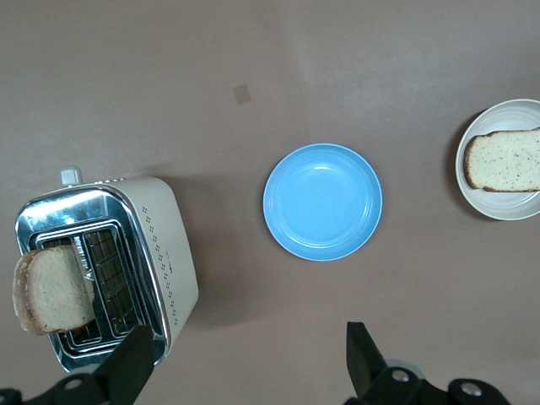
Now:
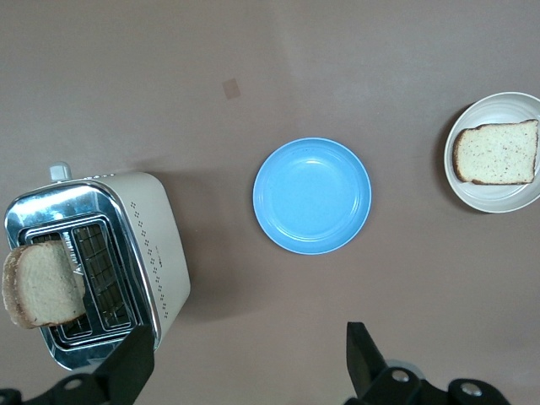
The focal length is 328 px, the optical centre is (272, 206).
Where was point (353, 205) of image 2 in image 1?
[364, 211]
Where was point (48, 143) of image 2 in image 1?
[57, 147]
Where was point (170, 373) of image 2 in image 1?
[177, 381]
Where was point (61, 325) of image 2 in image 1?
[70, 331]
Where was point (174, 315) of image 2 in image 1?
[183, 321]
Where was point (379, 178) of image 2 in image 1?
[389, 184]
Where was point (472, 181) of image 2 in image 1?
[483, 188]
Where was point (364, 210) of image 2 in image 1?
[375, 216]
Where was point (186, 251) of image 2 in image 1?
[195, 257]
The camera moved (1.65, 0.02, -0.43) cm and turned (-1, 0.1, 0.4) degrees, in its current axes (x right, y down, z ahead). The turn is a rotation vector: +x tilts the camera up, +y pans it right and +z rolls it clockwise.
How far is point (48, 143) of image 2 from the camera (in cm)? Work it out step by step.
Same point in image 1: (57, 147)
Lens distortion: small
With the camera's turn undone = (57, 147) rotated by (1, -0.1, -0.4) degrees = (55, 143)
Disparity in x = 55 − 48 = 7 px, too small to triangulate
Depth by eye ≈ 56.0 cm
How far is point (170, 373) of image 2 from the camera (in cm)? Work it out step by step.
Same point in image 1: (177, 381)
Lens distortion: small
With the camera's turn undone = (177, 381) rotated by (1, -0.1, -0.4) degrees = (178, 374)
Disparity in x = 178 − 170 = 8 px, too small to triangulate
Depth by eye ≈ 63.1 cm
